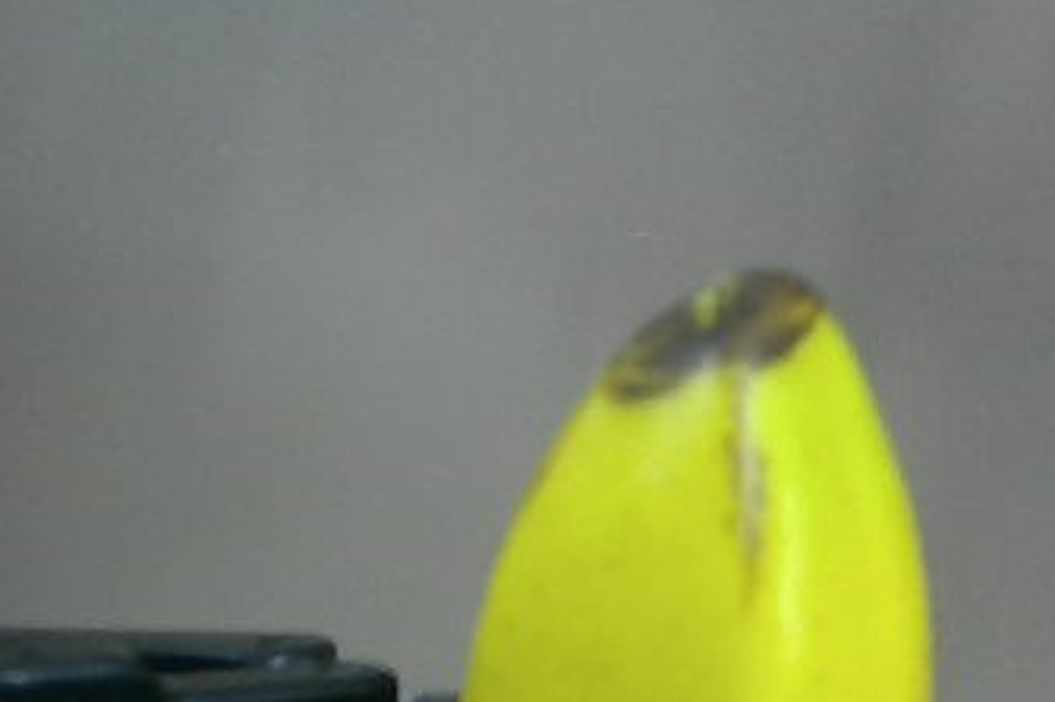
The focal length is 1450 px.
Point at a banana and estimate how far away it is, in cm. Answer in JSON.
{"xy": [703, 628], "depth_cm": 11.2}
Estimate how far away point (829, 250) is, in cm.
32.9
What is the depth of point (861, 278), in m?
0.326
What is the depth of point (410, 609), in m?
0.384
